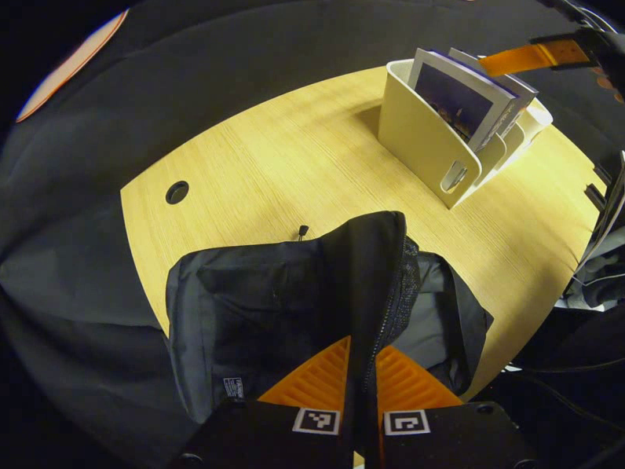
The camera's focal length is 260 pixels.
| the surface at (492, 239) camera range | 0.363 m. |
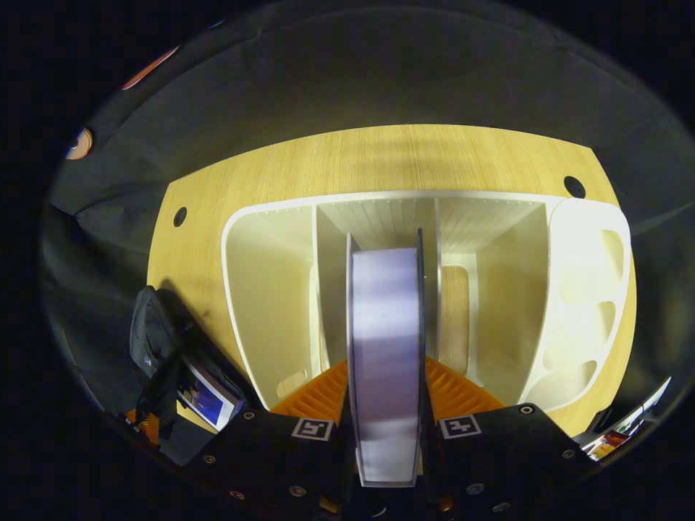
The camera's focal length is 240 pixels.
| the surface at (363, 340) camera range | 0.118 m. |
